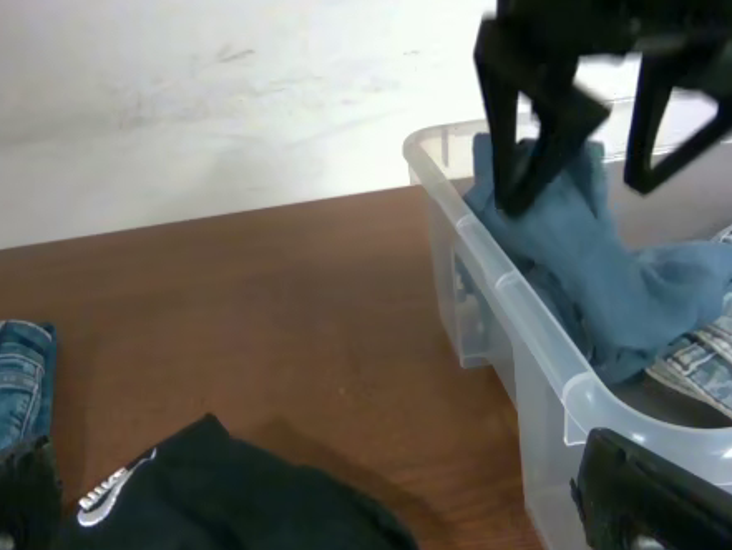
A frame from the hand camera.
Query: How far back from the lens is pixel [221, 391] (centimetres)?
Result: Roughly 36.3 cm.
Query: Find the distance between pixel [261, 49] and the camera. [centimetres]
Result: 54.6 cm or so.
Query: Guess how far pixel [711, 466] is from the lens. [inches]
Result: Roughly 5.3 in.
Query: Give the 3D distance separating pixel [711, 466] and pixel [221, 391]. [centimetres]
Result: About 29.4 cm apart.
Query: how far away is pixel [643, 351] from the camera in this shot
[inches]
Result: It's 11.2 in away.
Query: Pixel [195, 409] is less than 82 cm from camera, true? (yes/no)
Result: yes
